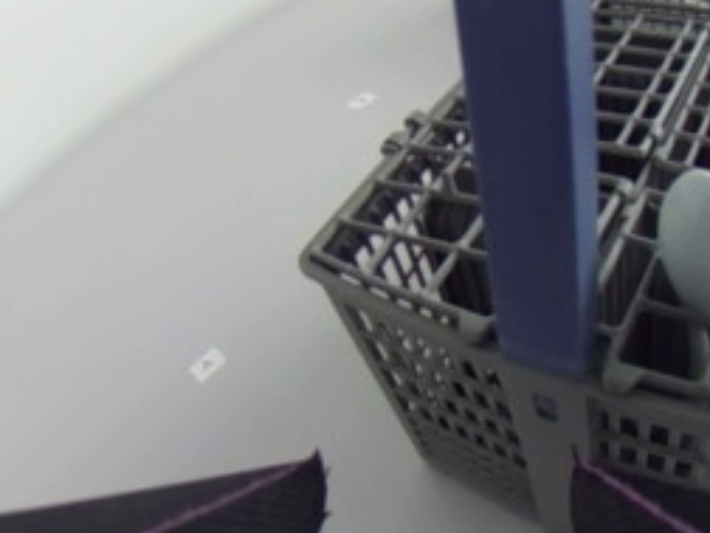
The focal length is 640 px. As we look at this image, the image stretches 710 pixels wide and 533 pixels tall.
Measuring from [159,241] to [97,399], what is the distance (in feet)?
0.405

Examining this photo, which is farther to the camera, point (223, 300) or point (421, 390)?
point (223, 300)

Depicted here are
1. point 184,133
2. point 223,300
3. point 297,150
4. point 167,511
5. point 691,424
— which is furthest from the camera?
point 184,133

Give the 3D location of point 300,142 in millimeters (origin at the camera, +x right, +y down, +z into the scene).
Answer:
(-40, -88, 448)

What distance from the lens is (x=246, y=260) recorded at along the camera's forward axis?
37.5 centimetres

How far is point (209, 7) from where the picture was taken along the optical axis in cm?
63.7

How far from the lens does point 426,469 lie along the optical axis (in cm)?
24.5

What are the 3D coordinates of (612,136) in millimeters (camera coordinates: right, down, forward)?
(72, -38, 169)

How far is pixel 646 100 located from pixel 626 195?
45 mm

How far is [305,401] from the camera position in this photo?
0.289m

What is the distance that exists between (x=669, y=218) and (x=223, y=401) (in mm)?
246

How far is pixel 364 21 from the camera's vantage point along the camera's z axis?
1.884ft

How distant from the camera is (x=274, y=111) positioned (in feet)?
1.630

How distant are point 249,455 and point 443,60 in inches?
13.05

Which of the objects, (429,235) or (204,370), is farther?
(204,370)

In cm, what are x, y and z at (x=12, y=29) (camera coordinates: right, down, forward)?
(-33.1, -22.2, 51.3)

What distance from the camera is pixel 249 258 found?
0.376 metres

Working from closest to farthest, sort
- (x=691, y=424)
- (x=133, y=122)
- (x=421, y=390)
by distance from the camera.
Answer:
1. (x=691, y=424)
2. (x=421, y=390)
3. (x=133, y=122)

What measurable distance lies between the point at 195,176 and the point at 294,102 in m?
0.098

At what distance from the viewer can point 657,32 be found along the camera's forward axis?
0.645ft

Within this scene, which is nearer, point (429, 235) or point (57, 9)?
point (429, 235)

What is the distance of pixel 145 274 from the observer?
1.315 feet

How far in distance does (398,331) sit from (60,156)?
0.556 meters
